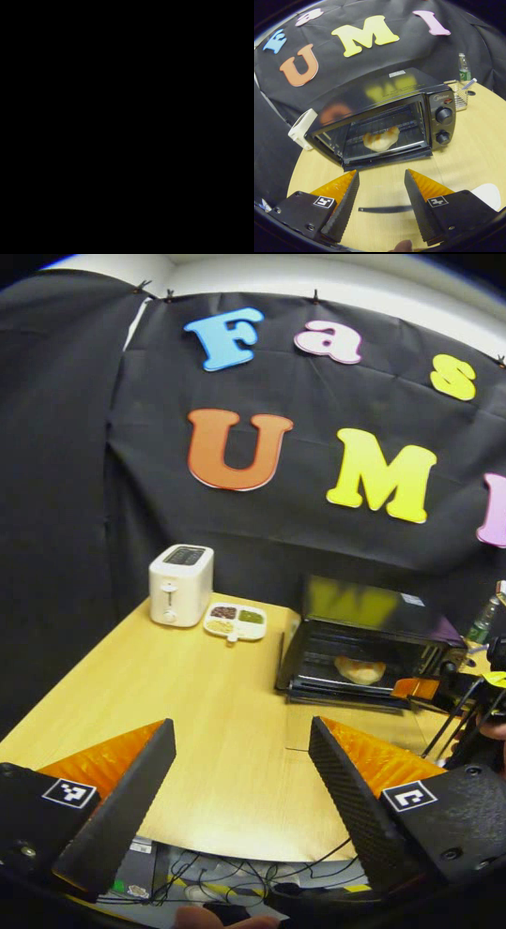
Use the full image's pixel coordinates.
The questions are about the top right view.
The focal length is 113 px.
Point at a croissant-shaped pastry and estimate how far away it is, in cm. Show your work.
Position in the image: (380, 138)
Endpoints: (363, 144), (398, 136)
Apparent size = √((398 - 363)² + (144 - 136)²) = 36 px
Real size ≈ 10.4 cm
Depth = focal length × real size / apparent size = 113 × 10.4 / 36 = 32.6 cm
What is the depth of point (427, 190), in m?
0.083
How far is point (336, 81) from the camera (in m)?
0.611
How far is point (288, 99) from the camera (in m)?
0.547
